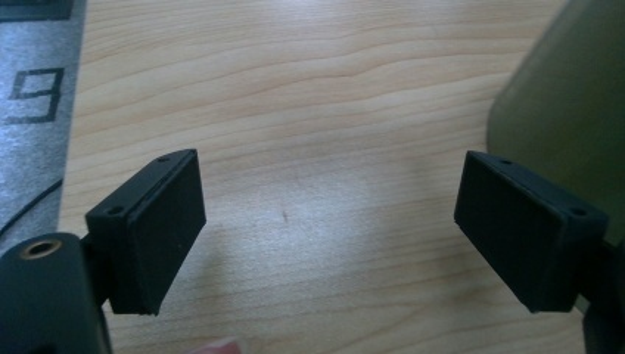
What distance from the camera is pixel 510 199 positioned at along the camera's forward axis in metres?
0.080

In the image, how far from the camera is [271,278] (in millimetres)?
112

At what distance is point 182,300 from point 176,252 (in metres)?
0.033

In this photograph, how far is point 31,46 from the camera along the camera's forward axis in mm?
962

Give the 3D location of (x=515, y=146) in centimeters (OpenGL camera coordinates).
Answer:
(7.6, 1.1, -12.0)

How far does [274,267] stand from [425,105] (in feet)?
0.345

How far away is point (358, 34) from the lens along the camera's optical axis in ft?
0.577

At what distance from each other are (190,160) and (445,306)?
0.099 metres

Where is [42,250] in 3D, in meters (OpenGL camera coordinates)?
(-0.055, -0.015, -0.065)

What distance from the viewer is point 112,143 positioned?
0.432ft

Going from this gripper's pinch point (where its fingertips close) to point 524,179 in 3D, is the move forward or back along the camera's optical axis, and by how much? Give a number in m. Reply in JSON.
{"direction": "back", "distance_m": 0.027}

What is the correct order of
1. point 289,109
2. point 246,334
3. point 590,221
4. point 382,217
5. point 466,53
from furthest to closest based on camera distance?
1. point 466,53
2. point 289,109
3. point 382,217
4. point 246,334
5. point 590,221

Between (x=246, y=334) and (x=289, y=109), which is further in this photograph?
(x=289, y=109)

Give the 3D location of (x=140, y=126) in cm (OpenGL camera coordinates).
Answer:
(-7.4, 2.2, -13.7)

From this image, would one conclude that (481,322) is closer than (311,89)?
Yes

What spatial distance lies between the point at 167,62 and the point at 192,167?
0.294ft

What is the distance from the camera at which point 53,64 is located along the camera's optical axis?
3.081ft

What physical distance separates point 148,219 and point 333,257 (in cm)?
6.8

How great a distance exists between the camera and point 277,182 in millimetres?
130

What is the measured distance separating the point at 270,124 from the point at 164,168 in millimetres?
65

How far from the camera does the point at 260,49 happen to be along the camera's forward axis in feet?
0.541

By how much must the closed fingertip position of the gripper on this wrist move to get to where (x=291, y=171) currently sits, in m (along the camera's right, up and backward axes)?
(-0.014, -0.002, -0.025)

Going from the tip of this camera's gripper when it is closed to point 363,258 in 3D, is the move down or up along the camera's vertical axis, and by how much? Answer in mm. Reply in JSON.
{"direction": "down", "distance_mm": 35}

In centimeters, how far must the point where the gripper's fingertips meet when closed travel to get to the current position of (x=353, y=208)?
2.9

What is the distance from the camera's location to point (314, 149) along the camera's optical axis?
13.9 centimetres

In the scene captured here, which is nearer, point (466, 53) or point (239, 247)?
point (239, 247)

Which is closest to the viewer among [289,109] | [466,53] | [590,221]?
[590,221]
